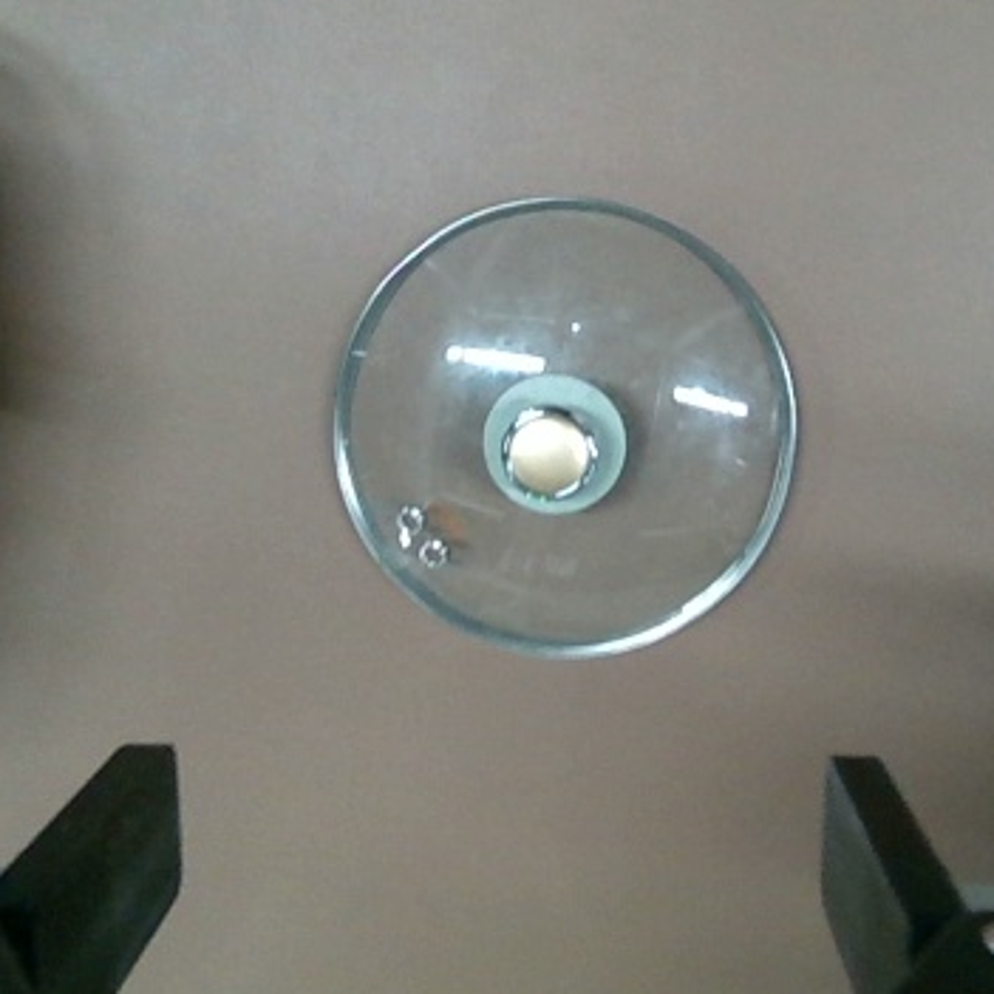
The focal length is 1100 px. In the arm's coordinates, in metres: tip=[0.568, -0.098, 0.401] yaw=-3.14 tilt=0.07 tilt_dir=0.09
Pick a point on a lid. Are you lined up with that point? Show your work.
Lid: pixel (567, 403)
Where the gripper would land: (606, 454)
Offset right in the picture: about -0.019 m
Offset up in the picture: about 0.025 m
Picture right, in the arm's axes = (cos(yaw), sin(yaw)) = (cos(-3.14), sin(-3.14)) = (-1.000, -0.002)
Picture up, in the arm's axes = (-sin(yaw), cos(yaw)) = (0.002, -1.000)
Move = offset right * picture right + offset up * picture up = -0.019 * (-1.000, -0.002) + 0.025 * (0.002, -1.000) = (0.019, -0.025) m
Goal = tip + move = (0.568, -0.098) + (0.019, -0.025) = (0.587, -0.123) m
Distance to move = sqrt(0.019^2 + (-0.025)^2) = 0.031 m
Lined up (within 0.02 m)? 0.031 >= 0.02, so no
